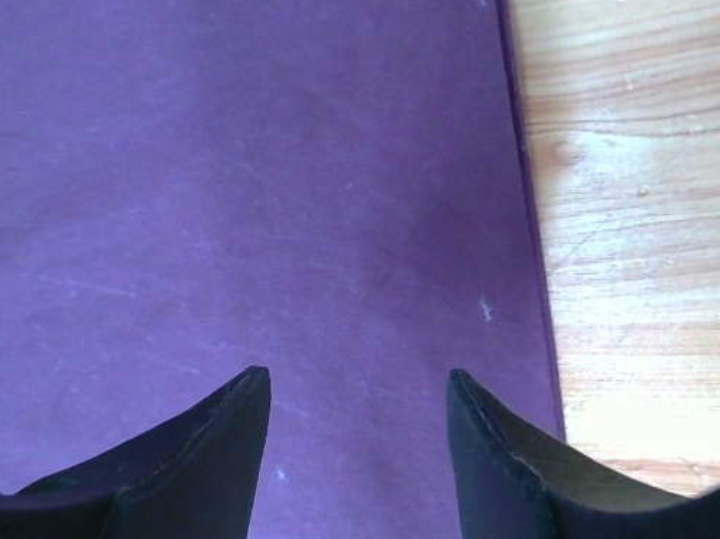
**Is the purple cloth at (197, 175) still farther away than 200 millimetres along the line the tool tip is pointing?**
No

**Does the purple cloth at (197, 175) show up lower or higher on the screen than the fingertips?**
Higher

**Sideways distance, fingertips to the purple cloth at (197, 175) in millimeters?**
Left: 55 millimetres

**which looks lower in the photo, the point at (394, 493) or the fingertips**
The point at (394, 493)

